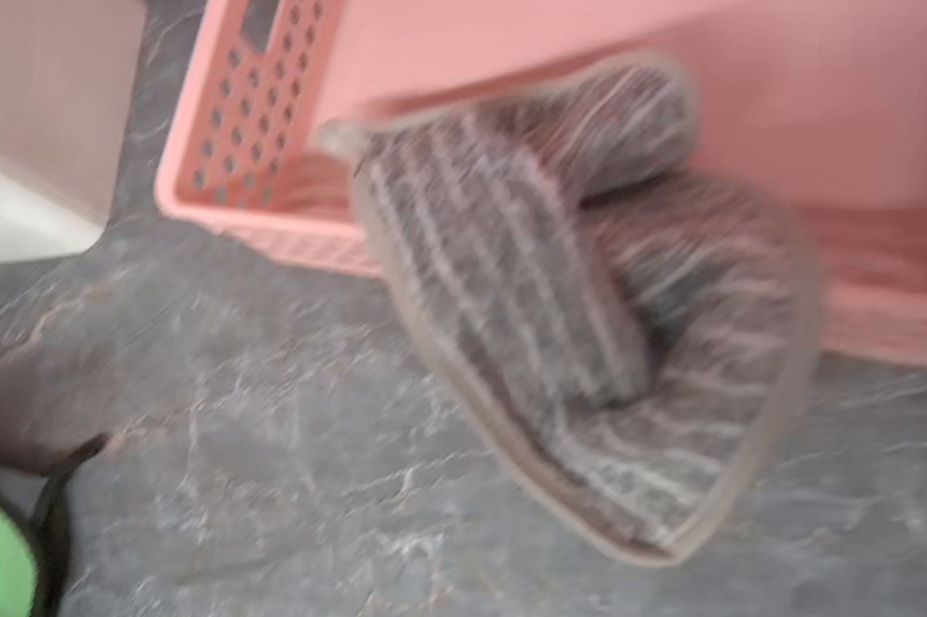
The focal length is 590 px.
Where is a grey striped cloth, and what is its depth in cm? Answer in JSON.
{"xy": [582, 298], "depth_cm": 18.0}
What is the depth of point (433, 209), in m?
0.20
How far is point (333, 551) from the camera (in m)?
0.30
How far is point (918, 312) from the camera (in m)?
0.16
